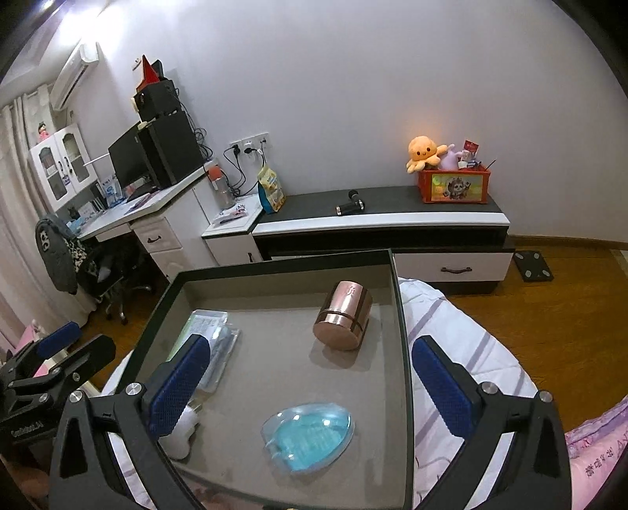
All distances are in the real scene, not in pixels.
est. distance pixel column 423, row 353 to pixel column 241, row 456: 182 millimetres.
range to pixel column 290, row 136: 1104 millimetres.
depth gap pixel column 143, row 276 vs pixel column 241, row 456: 1564 millimetres.
distance camera to pixel column 429, row 326: 218 millimetres.
pixel column 465, row 409-to-pixel column 476, row 98 depth gap: 661 millimetres.
depth at pixel column 423, row 353: 93 millimetres.
